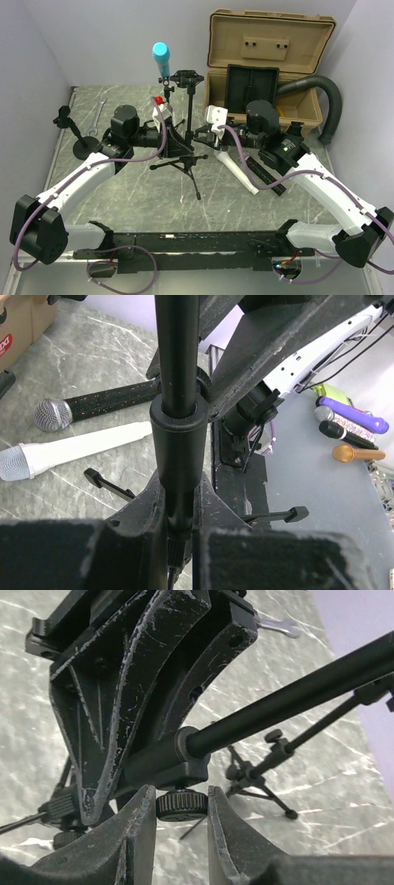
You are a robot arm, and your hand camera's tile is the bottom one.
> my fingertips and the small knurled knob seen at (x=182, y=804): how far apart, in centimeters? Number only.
0.8
